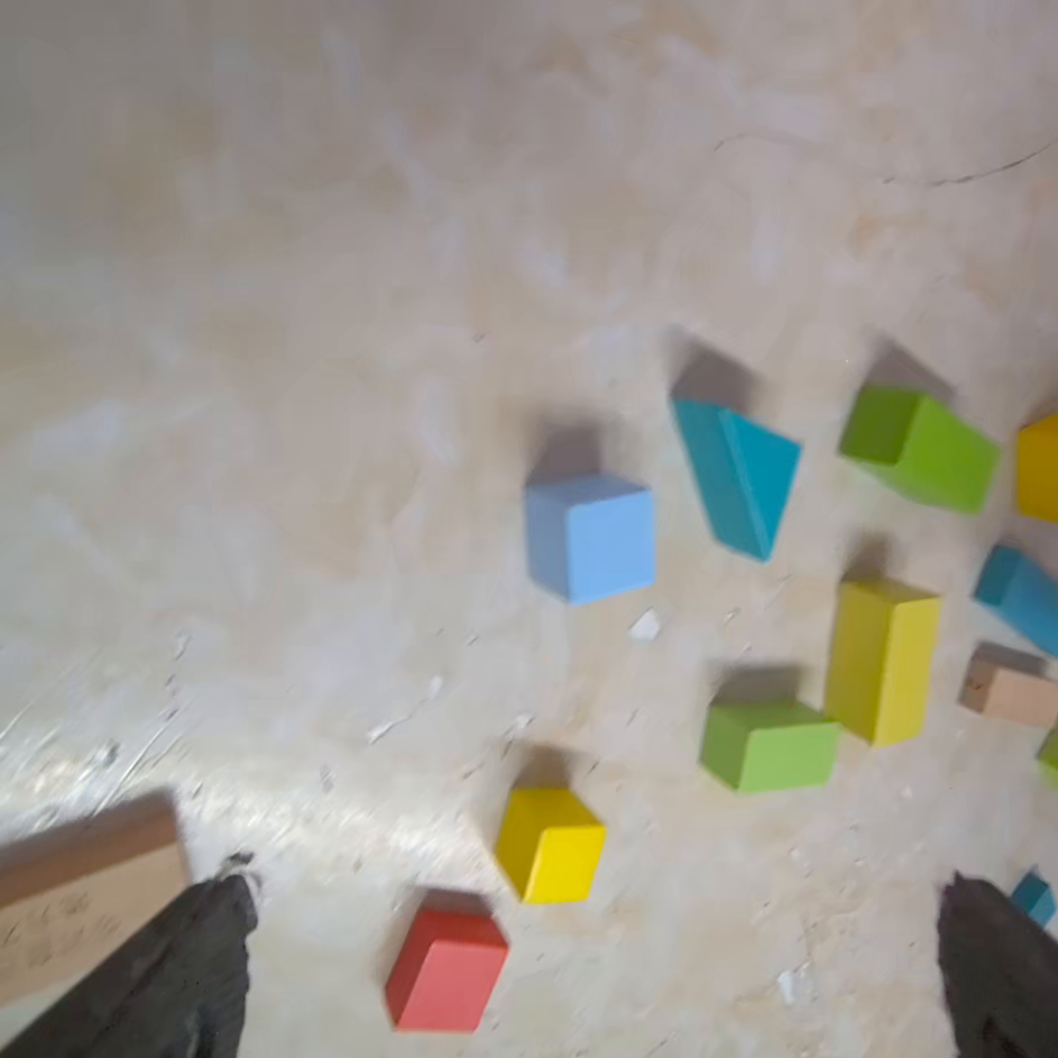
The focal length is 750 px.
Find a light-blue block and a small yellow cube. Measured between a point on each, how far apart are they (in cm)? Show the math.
Light-blue block: pixel (589, 517), depth: about 22.0 cm
Small yellow cube: pixel (552, 835), depth: about 24.1 cm
Offset in the image plane: about 9.7 cm
Depth offset = 24.1 - 22.0 = 2.1 cm
Distance = sqrt(offset in the image plane^2 + depth offset^2) = sqrt(9.7^2 + 2.1^2) = 9.9 cm
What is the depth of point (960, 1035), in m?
0.09
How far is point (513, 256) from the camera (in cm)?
22.5
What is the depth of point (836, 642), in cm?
32.8
